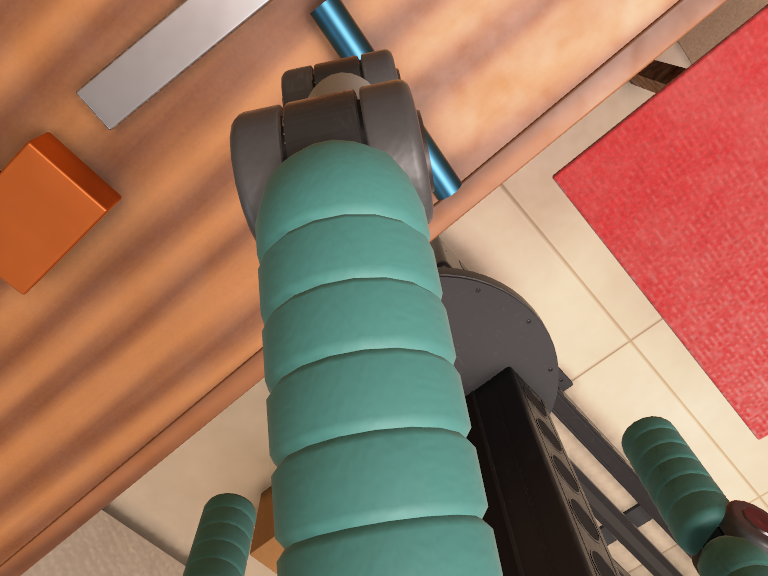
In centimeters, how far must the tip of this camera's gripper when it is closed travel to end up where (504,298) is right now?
87.5

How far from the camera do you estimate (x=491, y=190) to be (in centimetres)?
43.9

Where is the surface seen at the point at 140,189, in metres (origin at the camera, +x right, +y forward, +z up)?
(-0.164, 0.432, 0.066)

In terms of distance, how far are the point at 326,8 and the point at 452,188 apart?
0.13 meters

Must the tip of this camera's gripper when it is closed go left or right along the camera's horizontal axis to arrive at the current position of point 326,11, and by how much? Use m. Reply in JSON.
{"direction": "left", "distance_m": 0.041}

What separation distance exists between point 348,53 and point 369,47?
14 millimetres

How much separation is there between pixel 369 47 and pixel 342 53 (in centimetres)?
1.7

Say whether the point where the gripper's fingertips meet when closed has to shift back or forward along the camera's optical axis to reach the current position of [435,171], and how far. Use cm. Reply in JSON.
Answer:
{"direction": "forward", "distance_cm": 23.9}

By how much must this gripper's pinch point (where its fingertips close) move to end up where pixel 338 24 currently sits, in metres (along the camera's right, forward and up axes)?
(-0.034, 0.199, 0.176)

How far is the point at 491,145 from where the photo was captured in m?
0.43

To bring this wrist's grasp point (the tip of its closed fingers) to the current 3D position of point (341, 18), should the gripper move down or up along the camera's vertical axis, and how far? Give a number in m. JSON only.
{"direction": "up", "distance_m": 0.180}

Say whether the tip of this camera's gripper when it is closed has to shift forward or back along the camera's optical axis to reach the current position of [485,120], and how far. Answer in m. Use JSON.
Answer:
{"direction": "forward", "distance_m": 0.246}

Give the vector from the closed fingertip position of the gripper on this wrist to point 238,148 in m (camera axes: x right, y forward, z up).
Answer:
(-0.021, -0.115, 0.036)

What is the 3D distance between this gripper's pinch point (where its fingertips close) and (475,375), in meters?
0.94

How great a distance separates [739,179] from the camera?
0.43 meters

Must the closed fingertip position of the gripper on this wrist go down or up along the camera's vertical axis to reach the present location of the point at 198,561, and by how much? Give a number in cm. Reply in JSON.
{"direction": "down", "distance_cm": 4.8}

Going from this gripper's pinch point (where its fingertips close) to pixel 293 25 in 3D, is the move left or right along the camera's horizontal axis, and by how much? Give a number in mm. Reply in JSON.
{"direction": "left", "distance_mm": 63}

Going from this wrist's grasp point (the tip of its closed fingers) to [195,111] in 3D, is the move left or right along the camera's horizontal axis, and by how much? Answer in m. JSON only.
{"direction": "left", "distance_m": 0.129}

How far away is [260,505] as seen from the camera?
147.0 cm

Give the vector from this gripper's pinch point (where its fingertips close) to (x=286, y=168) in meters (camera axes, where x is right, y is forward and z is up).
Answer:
(-0.016, -0.118, 0.033)
